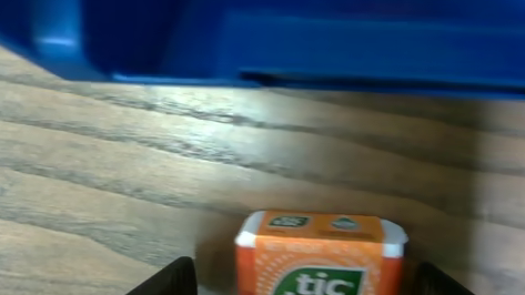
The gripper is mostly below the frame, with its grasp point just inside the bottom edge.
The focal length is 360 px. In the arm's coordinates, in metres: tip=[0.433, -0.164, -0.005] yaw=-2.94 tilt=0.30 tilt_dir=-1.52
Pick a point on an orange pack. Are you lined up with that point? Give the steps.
Orange pack: at (320, 260)
Going straight down, the gripper lands at: (297, 283)
Offset right in the image ≈ 0.006 m
Offset up in the image ≈ 0.012 m
Image right, in the arm's axes = (cos(yaw), sin(yaw)) = (cos(-2.94), sin(-2.94)) = (-0.980, -0.200)
Image up, in the arm's axes = (-sin(yaw), cos(yaw)) = (0.200, -0.980)
Move = offset right × image right + offset up × image up = 0.006 × (-0.980, -0.200) + 0.012 × (0.200, -0.980) = (-0.003, -0.013) m
Goal = tip + move = (0.433, -0.164) + (-0.003, -0.013) = (0.430, -0.177) m
Length of the move = √((-0.003)² + (-0.013)²) = 0.013 m
Lined up (within 0.02 m)? 0.013 < 0.02, so yes
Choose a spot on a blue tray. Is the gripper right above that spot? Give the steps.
Blue tray: at (487, 23)
Going straight down, the gripper lands at: (297, 283)
Offset right in the image ≈ 0.038 m
Offset up in the image ≈ 0.064 m
Image right, in the arm's axes = (cos(yaw), sin(yaw)) = (cos(-2.94), sin(-2.94)) = (-0.980, -0.200)
Image up, in the arm's axes = (-sin(yaw), cos(yaw)) = (0.200, -0.980)
Move = offset right × image right + offset up × image up = 0.038 × (-0.980, -0.200) + 0.064 × (0.200, -0.980) = (-0.024, -0.070) m
Goal = tip + move = (0.433, -0.164) + (-0.024, -0.070) = (0.409, -0.234) m
Length of the move = √((-0.024)² + (-0.070)²) = 0.074 m
Lined up (within 0.02 m)? 0.074 ≥ 0.02, so no
